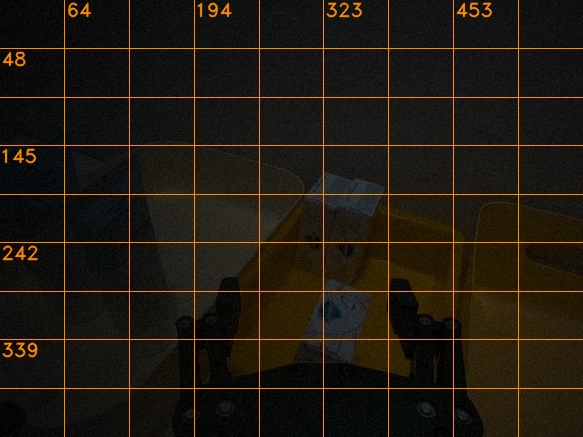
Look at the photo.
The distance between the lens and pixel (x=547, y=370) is 13 inches.
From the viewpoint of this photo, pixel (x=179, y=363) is 5 inches away.
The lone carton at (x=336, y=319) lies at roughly 9 inches from the camera.
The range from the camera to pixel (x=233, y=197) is 20 inches.
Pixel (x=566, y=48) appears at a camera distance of 11 inches.
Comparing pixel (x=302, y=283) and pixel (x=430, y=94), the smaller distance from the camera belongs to pixel (x=430, y=94).
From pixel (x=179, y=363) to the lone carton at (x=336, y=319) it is 5 inches.
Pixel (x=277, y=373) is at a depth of 5 inches.
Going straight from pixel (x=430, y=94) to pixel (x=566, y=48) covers 4 inches.
